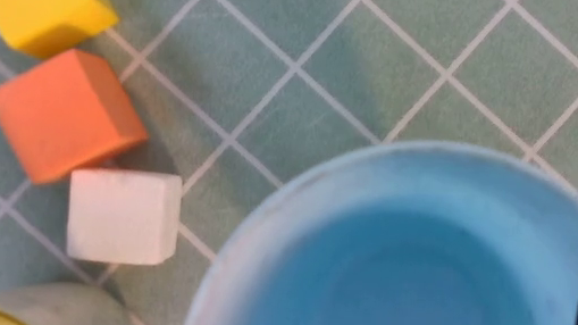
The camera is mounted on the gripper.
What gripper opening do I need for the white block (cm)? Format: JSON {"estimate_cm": 4.0}
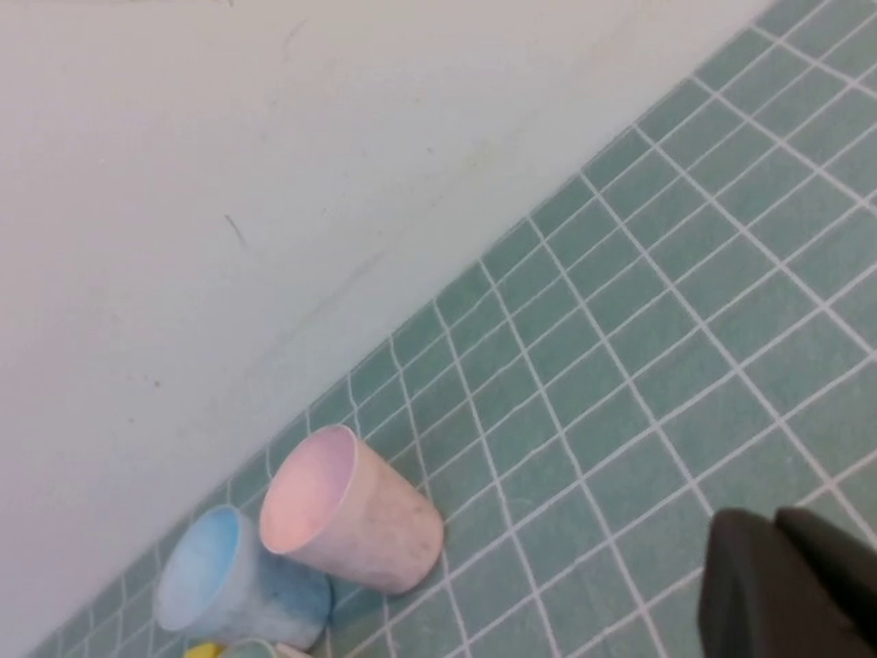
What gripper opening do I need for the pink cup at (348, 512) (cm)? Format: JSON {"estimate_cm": 6.5}
